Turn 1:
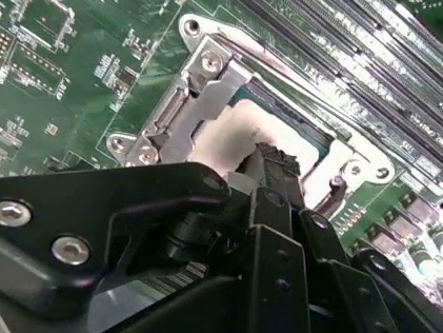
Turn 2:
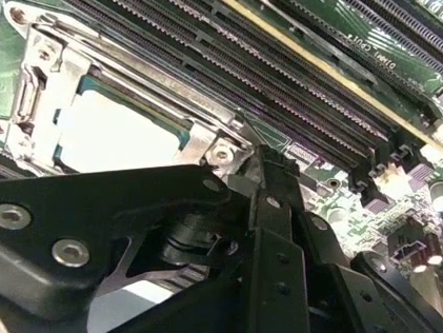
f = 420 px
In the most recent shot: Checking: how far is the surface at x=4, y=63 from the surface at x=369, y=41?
12.7 cm
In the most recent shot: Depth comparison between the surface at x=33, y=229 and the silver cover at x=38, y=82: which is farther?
the silver cover at x=38, y=82
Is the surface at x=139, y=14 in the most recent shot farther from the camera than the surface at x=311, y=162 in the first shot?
no
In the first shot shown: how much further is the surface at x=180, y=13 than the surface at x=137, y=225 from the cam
6.0 cm
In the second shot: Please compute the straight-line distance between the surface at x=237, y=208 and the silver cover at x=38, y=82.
8.9 cm
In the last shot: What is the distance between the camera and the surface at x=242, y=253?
9.4 cm
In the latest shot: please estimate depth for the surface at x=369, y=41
12.6 cm
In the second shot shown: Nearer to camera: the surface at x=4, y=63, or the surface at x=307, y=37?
the surface at x=307, y=37
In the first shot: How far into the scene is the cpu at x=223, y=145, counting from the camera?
16.4 cm
